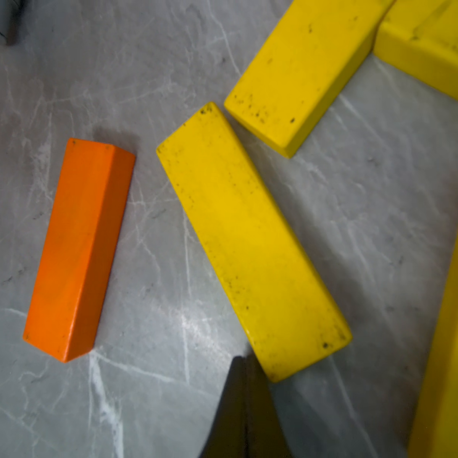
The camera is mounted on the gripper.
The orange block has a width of 3 cm.
